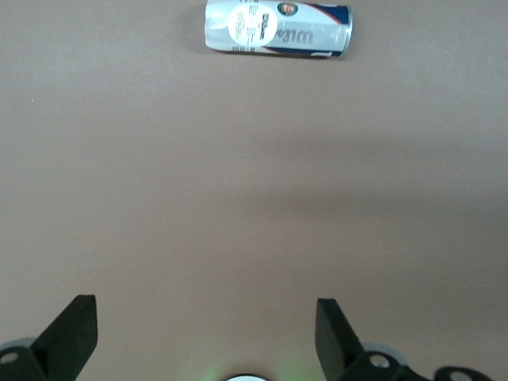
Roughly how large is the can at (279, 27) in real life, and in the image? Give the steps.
Physical size ≈ 21.1 cm
Edge pixels: (205, 22), (351, 32)
Size in pixels = √((351 - 205)² + (32 - 22)²) = 146 px
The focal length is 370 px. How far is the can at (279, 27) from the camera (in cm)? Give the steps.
Distance = focal length × physical size / size in pixels = 370 × 21.1 / 146 = 53.5 cm
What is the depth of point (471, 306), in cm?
70.6
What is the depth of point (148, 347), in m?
0.728
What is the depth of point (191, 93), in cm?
62.4
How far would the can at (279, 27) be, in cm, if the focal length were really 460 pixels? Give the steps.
Distance = focal length × physical size / size in pixels = 460 × 21.1 / 146 = 66.5 cm
